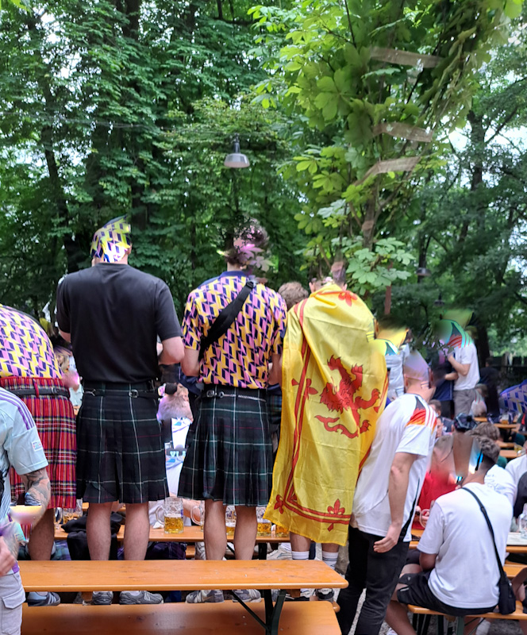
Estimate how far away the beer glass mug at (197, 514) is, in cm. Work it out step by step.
Edge pixels: (202, 501), (200, 529)
Real span ≈ 18.4 cm
Span in the image = √((202 − 200)² + (529 − 501)²) = 28 px
Focal length ≈ 690 px
Distance from the camera = focal length × real span ÷ span in the image = 690 × 18.4 ÷ 28 = 453.4 cm
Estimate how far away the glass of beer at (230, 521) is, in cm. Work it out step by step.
Edge pixels: (230, 505), (230, 541)
Real span ≈ 22.1 cm
Span in the image = 541 − 505 = 36 px
Distance from the camera = focal length × real span ÷ span in the image = 690 × 22.1 ÷ 36 = 423.6 cm
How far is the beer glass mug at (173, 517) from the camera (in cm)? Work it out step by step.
Edge pixels: (173, 496), (173, 533)
Real span ≈ 21.0 cm
Span in the image = 533 − 496 = 37 px
Distance from the camera = focal length × real span ÷ span in the image = 690 × 21.0 ÷ 37 = 391.6 cm
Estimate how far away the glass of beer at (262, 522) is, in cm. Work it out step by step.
Edge pixels: (263, 506), (264, 536)
Real span ≈ 18.1 cm
Span in the image = √((264 − 263)² + (536 − 506)²) = 30 px
Distance from the camera = focal length × real span ÷ span in the image = 690 × 18.1 ÷ 30 = 416.3 cm
